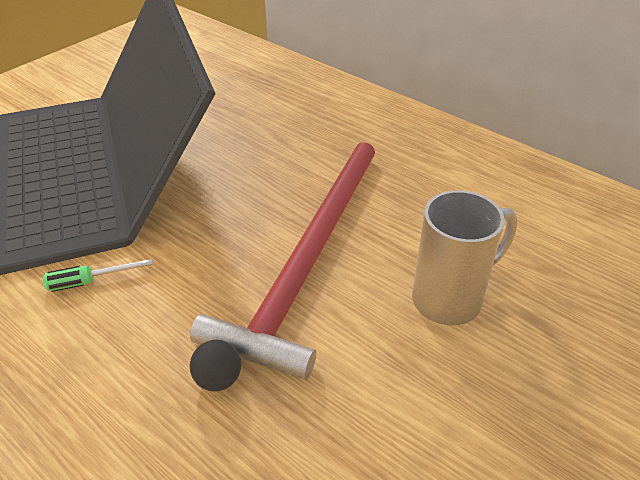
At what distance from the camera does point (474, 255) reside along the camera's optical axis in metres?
0.52

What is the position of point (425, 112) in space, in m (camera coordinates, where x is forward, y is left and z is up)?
(0.850, -0.144, 0.174)

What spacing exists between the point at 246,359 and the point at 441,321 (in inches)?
7.20

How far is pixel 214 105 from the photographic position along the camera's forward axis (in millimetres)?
864

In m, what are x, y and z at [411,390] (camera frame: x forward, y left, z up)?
(0.529, -0.078, -0.128)

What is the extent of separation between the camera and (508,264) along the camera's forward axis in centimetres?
63.8

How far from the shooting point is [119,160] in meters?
0.73

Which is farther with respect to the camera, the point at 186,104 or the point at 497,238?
the point at 186,104

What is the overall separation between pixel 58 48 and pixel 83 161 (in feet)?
6.56

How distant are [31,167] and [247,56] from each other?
382 millimetres

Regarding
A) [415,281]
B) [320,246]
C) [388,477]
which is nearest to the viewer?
[388,477]

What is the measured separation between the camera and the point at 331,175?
0.75 metres

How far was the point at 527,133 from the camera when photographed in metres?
1.06

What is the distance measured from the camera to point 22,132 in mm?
795

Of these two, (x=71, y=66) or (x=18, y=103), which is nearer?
(x=18, y=103)

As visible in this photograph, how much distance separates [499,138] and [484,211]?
285mm

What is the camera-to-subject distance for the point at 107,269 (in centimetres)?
61.6
